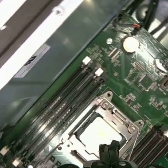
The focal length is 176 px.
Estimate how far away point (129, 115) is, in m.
0.233
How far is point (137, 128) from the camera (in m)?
0.228
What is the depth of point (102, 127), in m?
0.223
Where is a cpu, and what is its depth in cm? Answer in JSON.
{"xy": [97, 132], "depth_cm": 22.3}
